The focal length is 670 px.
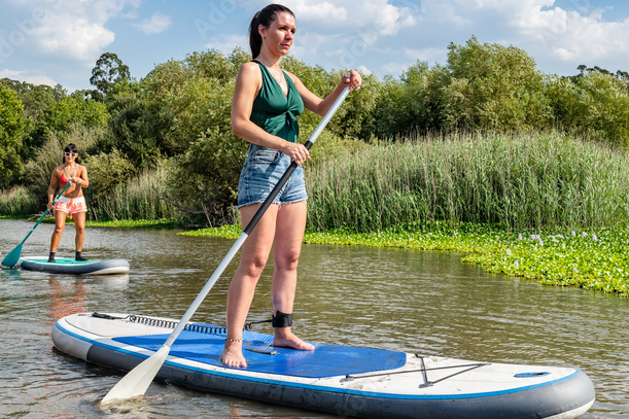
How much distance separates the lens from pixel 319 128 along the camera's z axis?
449 cm

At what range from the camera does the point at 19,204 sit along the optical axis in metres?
38.3

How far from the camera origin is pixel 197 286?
9.14 m

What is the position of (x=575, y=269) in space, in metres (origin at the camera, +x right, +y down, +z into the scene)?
(3.77, 0.85, 9.63)

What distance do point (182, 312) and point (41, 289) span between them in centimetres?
270

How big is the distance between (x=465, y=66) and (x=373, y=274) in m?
27.9

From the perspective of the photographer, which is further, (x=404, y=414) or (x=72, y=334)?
(x=72, y=334)

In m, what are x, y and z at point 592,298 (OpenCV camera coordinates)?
(3.37, 1.07, 8.11)

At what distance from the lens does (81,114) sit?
69.9 metres

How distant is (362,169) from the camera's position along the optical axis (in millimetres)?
19128

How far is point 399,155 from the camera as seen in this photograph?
61.2ft

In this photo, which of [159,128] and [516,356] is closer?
[516,356]

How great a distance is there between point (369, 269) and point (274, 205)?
23.2 ft

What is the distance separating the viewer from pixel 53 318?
22.1 feet

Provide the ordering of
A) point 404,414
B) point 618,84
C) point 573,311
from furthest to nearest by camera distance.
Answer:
point 618,84, point 573,311, point 404,414

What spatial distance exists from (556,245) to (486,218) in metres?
4.77

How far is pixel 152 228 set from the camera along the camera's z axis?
25.6 meters

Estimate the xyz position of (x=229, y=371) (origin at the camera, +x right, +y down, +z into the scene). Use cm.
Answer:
(-52, 99, 412)

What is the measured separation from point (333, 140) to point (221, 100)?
4308 millimetres

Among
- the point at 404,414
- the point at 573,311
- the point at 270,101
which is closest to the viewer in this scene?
the point at 404,414

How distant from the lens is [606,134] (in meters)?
33.7

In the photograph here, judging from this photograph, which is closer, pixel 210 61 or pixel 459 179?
pixel 459 179

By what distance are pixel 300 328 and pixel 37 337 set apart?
2.31m
